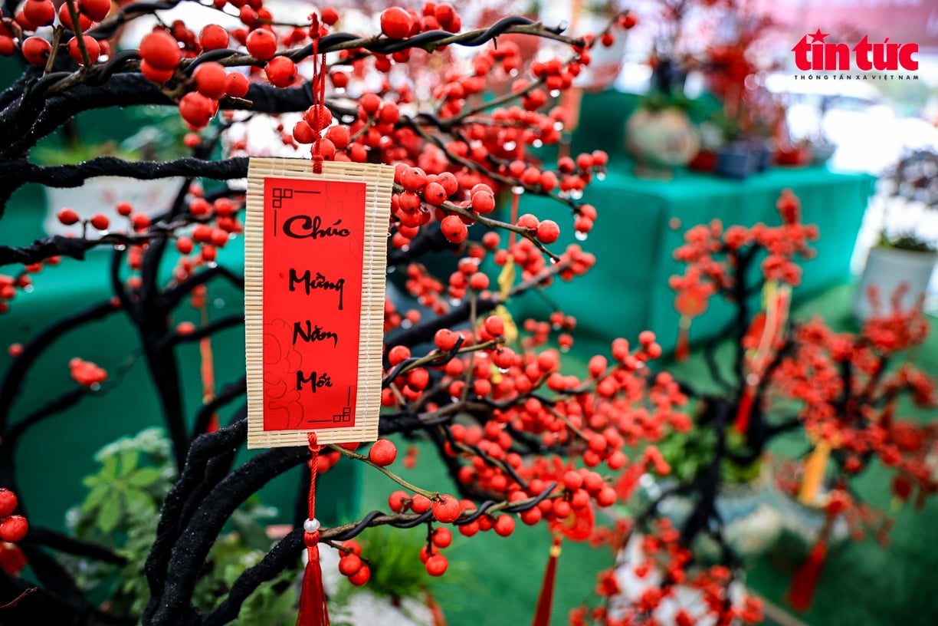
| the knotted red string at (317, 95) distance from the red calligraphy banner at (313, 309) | 9 centimeters |
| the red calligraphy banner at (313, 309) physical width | 5 centimeters |
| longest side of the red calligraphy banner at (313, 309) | 11 centimeters |
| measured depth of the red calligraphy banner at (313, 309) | 31 centimeters |
